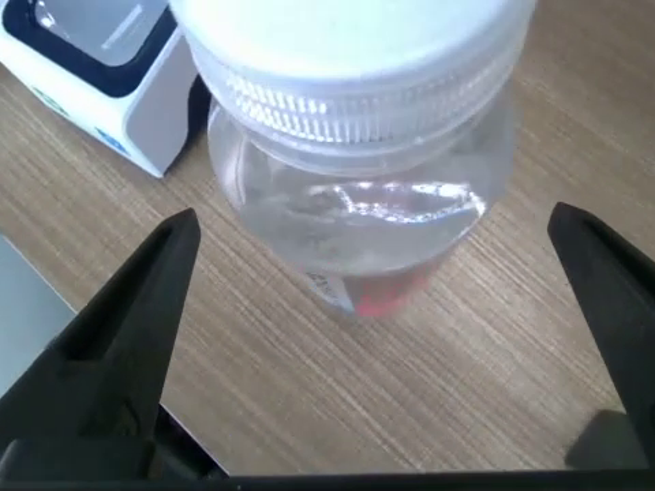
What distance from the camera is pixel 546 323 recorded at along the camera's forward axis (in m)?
0.22

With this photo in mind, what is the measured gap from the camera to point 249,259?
24.1 centimetres

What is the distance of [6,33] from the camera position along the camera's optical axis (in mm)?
218

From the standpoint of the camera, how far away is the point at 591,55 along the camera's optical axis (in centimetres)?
25.4

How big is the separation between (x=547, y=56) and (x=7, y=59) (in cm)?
28.8

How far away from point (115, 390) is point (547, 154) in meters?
0.24

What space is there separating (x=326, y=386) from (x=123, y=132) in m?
0.15

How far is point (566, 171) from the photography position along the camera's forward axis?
0.24 meters

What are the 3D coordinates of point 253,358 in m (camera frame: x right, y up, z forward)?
(-0.038, -0.057, 0.229)

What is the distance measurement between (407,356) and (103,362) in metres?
0.17

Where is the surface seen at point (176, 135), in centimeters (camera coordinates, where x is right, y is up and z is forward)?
(-8.0, 5.9, 24.0)

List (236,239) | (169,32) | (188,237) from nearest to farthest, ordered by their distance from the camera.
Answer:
(188,237)
(169,32)
(236,239)

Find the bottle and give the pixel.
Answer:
(359,177)

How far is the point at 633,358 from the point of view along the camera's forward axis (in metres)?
0.09

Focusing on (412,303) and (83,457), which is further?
(412,303)

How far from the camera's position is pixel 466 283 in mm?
229

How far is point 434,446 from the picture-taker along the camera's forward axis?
0.698 feet

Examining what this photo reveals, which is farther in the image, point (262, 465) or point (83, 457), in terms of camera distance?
point (262, 465)
